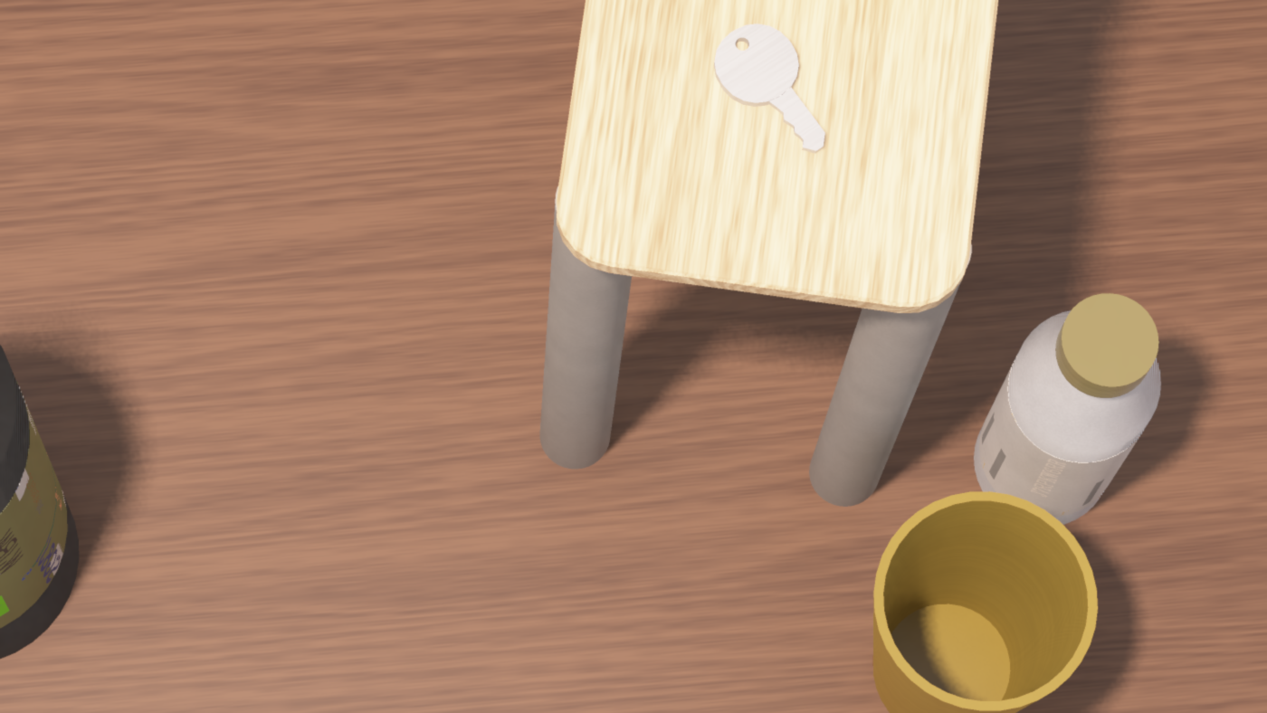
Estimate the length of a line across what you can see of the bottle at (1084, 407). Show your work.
Real size ~ 4.6 cm
Opposite edges: (1009, 371), (1139, 435)
Size in the image = sqrt((1139 - 1009)**2 + (435 - 371)**2) = 145 px
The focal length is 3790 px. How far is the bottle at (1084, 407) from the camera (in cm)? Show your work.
Depth = focal length * real size / size in the image = 3790 * 4.6 / 145 = 120.2 cm
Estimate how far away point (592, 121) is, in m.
1.065
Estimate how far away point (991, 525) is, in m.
1.209
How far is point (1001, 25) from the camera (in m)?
1.348
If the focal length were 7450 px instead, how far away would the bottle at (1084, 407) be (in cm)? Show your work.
Depth = focal length * real size / size in the image = 7450 * 4.6 / 145 = 236.3 cm
